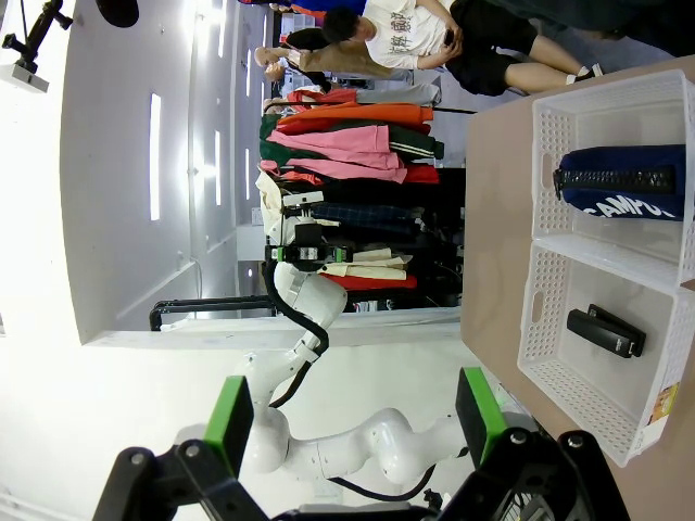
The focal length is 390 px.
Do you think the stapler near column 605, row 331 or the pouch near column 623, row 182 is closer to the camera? That's the pouch.
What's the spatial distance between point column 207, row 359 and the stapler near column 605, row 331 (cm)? approx 172.7 cm
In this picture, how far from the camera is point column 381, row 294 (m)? Around 2.163 m.
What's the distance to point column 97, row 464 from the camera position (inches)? Estimated at 71.6 in.
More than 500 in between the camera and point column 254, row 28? no
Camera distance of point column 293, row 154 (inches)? Point column 293, row 154 sits about 72.2 in away.
